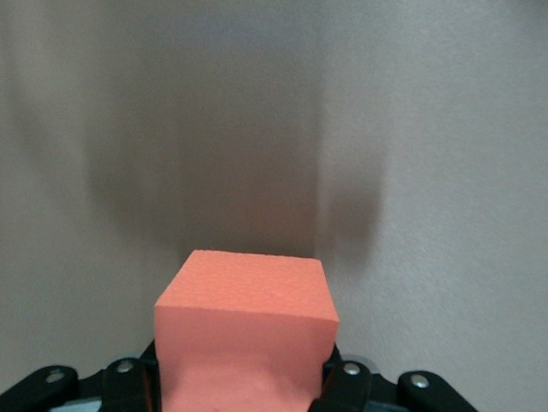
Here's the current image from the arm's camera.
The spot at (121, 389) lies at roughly 10 centimetres from the camera.
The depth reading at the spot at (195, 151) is 18 centimetres.
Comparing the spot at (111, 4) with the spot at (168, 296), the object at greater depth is the spot at (111, 4).
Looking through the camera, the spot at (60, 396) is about 10 centimetres away.
